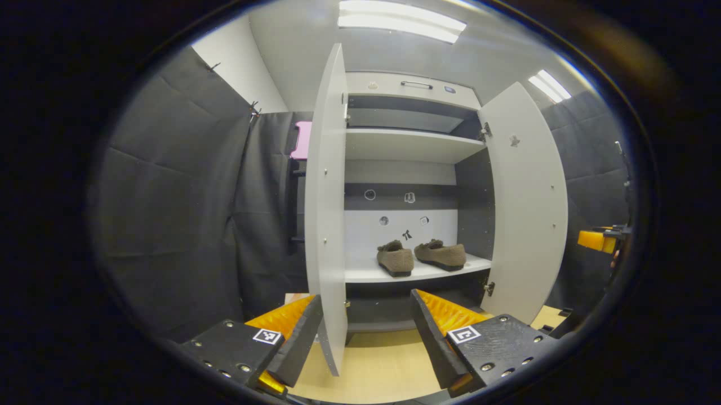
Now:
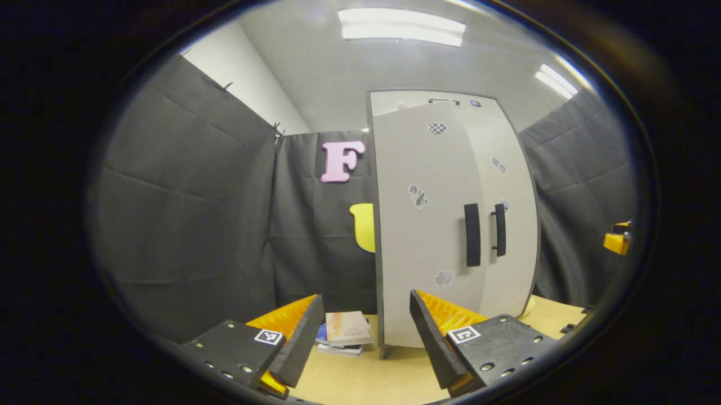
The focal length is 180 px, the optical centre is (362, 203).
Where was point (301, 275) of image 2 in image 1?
[264, 253]
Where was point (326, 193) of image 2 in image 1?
[294, 170]
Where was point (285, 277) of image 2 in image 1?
[247, 254]
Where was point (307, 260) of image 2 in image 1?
[270, 237]
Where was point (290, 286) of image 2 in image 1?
[252, 264]
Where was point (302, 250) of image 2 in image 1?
[265, 227]
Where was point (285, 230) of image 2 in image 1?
[251, 206]
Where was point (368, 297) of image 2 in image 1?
hidden
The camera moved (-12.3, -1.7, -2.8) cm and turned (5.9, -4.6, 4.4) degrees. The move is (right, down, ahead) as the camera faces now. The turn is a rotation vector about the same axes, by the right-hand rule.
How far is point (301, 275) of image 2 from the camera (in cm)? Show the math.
Match in image 1: (264, 253)
Lens distortion: too large to triangulate
Estimated depth ≈ 98.3 cm
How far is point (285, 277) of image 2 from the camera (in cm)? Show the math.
Match in image 1: (247, 254)
Lens distortion: too large to triangulate
Estimated depth ≈ 97.0 cm
